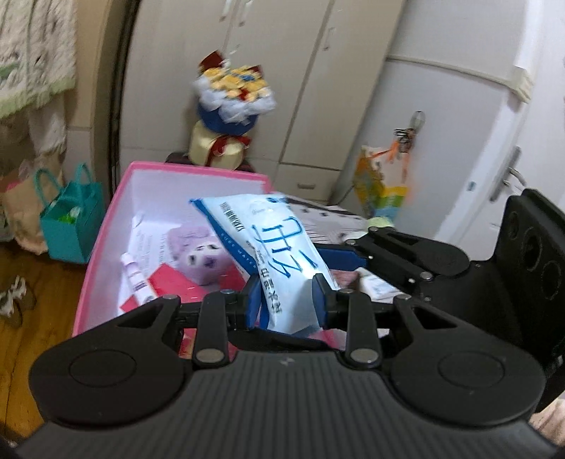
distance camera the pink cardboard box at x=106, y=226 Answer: It's roughly 22.2 cm from the lens.
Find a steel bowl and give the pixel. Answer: I can't tell, because I don't see any steel bowl.
